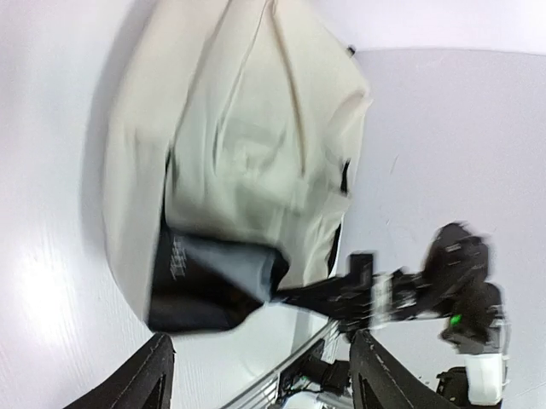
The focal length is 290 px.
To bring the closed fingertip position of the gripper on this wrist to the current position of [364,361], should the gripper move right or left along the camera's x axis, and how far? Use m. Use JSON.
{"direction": "right", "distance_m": 0.031}

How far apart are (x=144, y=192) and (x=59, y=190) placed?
81mm

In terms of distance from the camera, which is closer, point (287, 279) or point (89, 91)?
point (89, 91)

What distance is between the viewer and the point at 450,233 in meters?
0.249

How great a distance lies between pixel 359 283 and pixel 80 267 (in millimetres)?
271

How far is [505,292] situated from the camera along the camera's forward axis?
0.494 meters

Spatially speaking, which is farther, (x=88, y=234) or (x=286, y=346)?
(x=286, y=346)

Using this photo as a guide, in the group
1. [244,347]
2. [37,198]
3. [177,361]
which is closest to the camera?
[37,198]

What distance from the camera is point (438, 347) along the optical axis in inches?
23.76

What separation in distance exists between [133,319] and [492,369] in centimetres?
46.5

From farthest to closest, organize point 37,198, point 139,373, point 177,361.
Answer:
point 177,361 → point 37,198 → point 139,373

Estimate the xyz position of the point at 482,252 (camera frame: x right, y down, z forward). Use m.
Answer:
(0.213, 0.053, 0.227)

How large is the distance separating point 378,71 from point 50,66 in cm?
72.1

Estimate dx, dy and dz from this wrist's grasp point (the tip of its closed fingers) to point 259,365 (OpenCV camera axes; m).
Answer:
(-0.012, 0.270, 0.404)

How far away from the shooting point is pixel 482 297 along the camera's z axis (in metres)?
0.236

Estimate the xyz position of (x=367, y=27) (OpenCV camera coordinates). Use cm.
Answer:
(23.1, -39.0, 55.5)

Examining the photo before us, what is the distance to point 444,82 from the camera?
0.574 m

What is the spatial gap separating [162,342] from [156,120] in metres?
0.177

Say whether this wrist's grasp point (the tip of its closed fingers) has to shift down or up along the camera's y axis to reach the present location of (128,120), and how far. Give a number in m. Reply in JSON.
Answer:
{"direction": "up", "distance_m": 0.112}

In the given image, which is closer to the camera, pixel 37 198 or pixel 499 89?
pixel 37 198

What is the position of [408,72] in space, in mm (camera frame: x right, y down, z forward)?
(361, -322, 628)

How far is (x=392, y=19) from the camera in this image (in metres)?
0.490

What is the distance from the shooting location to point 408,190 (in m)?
0.647

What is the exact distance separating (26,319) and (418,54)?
0.874 metres

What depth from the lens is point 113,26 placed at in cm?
21.4

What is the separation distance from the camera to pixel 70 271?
0.714 ft

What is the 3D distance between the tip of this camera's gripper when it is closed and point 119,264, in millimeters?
165
